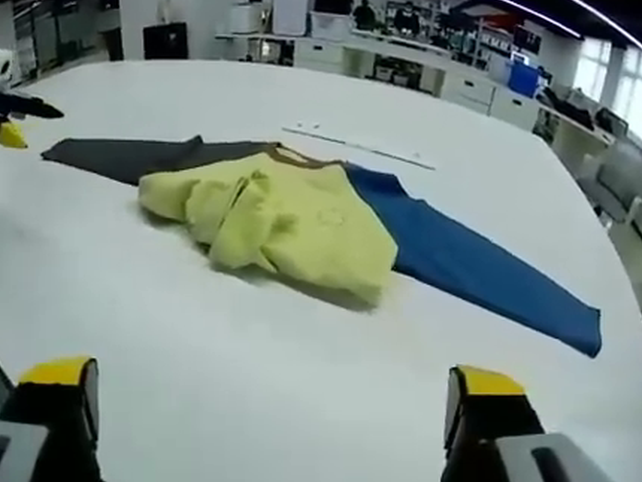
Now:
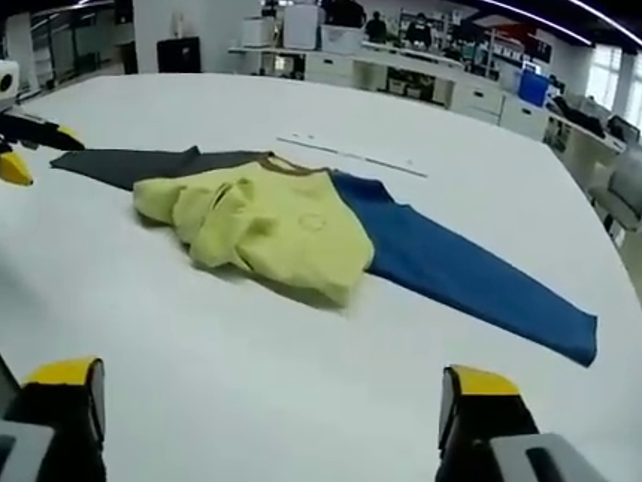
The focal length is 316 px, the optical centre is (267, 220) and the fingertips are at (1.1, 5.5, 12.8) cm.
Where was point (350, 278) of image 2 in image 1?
[381, 278]
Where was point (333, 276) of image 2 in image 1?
[365, 276]
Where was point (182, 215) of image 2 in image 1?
[197, 212]
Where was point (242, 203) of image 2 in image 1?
[260, 199]
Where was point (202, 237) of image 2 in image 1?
[223, 236]
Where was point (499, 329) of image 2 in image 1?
[515, 323]
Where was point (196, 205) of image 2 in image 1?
[211, 201]
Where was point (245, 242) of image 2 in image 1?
[270, 241]
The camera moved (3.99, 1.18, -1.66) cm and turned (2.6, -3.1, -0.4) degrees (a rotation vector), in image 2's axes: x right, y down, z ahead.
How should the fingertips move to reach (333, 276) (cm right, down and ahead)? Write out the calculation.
In image 1: (365, 276)
Lens distortion: small
Without the rotation = (365, 276) rotated by (-2.6, 3.1, 0.4) degrees = (385, 293)
Disparity in x = 385 - 333 = 52 px
Pixels from centre = 385 - 267 = 118 px
Depth = (focal length × move right - pixels from centre × move ahead) / disparity = (316 × 3.99 - 118 × (-1.66)) / 52 = (1260.84 - (-195.88)) / 52 = 1456.72 / 52 = 28.0 cm
Right of the camera ≈ 6.0 cm
Down from the camera ≈ 5.1 cm
From the fingertips = (right, down, depth) - fingertips = (6.0, 5.1, 28.0) - (1.1, 5.5, 12.8) = (4.9, -0.4, 15.2) cm
Would the fingertips close on that exact spot? no
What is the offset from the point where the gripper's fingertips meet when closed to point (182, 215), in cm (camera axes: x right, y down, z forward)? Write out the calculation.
In image 1: (197, 212)
Lens distortion: small
Without the rotation = (197, 212) rotated by (-2.6, 3.1, 0.4) degrees = (215, 226)
Disparity in x = 215 - 182 = 33 px
Pixels from centre = 215 - 267 = -52 px
Depth = (focal length × move right - pixels from centre × move ahead) / disparity = (316 × 3.99 - (-52) × (-1.66)) / 33 = (1260.84 - 86.32) / 33 = 1174.52 / 33 = 35.6 cm
Right of the camera ≈ -9.8 cm
Down from the camera ≈ -0.6 cm
From the fingertips = (right, down, depth) - fingertips = (-9.8, -0.6, 35.6) - (1.1, 5.5, 12.8) = (-10.9, -6.1, 22.8) cm
Would the fingertips close on that exact spot? no
